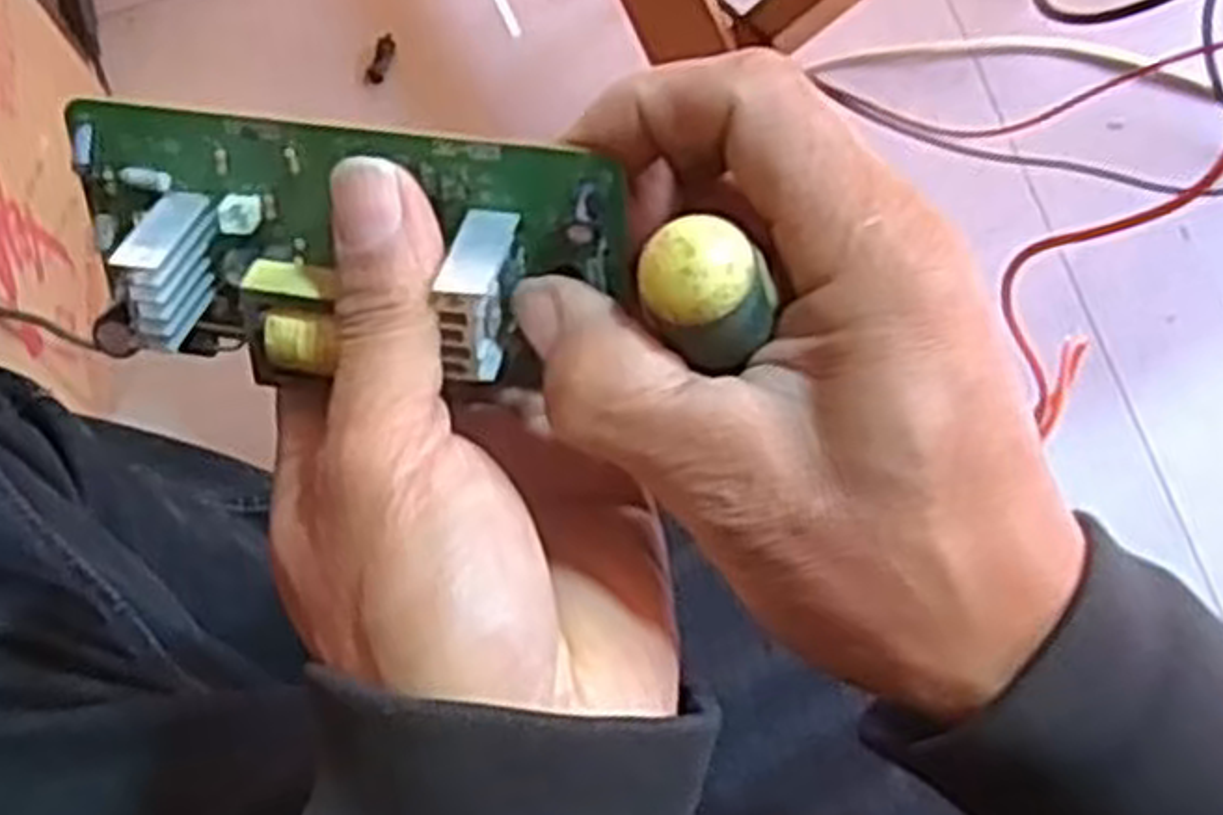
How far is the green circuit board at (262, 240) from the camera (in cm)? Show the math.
Endpoints: (94, 229), (629, 287)
Physical span ≈ 11.8 cm
Span in the image = √((629 − 94)² + (287 − 229)²) = 538 px
Focal length ≈ 1350 px
Distance = focal length × physical span / span in the image = 1350 × 11.8 / 538 = 29.6 cm
